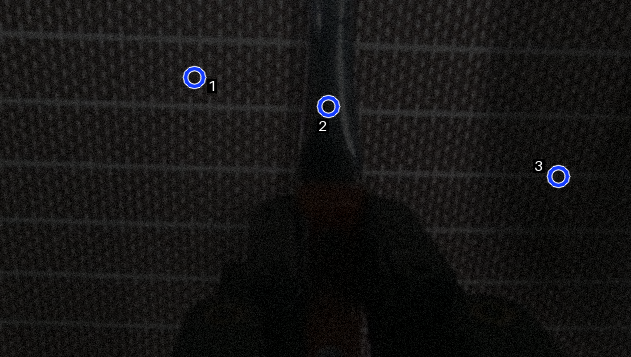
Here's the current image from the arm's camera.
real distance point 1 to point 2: 31 mm
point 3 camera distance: 109 mm
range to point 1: 97 mm
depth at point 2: 83 mm
